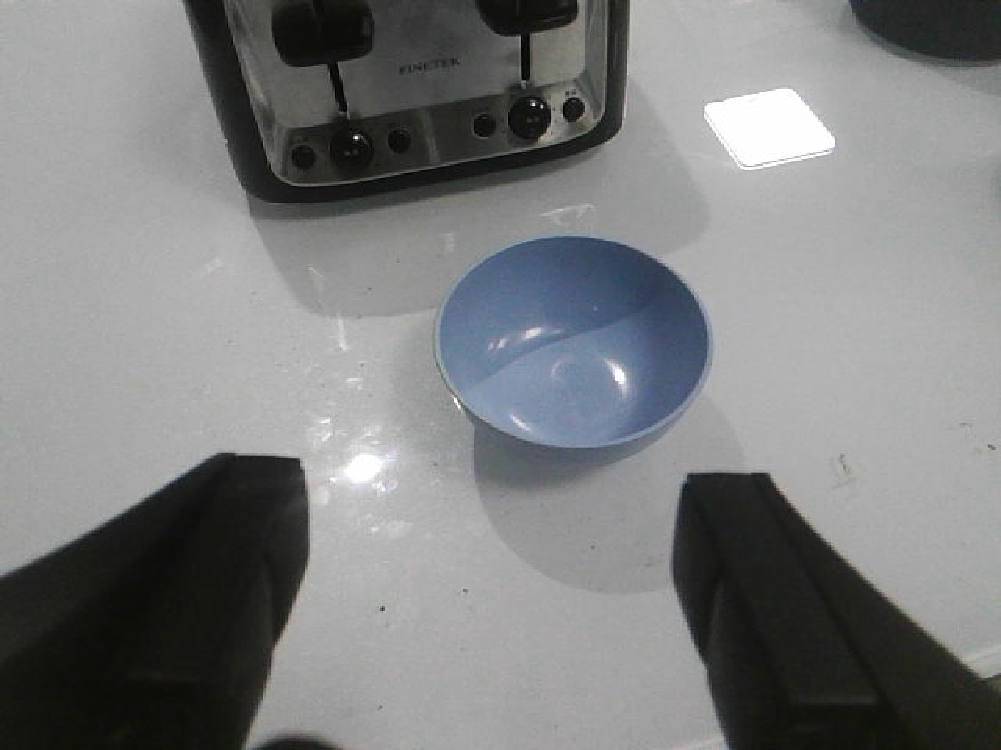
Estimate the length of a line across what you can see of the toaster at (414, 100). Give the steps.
Real span ~ 25.5 cm
Edges: (213, 100), (623, 100)
Span in the image = 623 - 213 = 410 px
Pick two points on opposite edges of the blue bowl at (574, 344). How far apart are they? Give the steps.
Real span ~ 13.3 cm
Edges: (435, 343), (710, 343)
Span in the image = 710 - 435 = 275 px
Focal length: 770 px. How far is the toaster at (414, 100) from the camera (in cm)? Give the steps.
Distance = focal length * real span / span in the image = 770 * 25.5 / 410 = 47.9 cm
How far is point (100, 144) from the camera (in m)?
0.573
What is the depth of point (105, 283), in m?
0.482
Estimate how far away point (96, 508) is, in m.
0.385
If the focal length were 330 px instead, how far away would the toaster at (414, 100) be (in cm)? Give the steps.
Distance = focal length * real span / span in the image = 330 * 25.5 / 410 = 20.5 cm
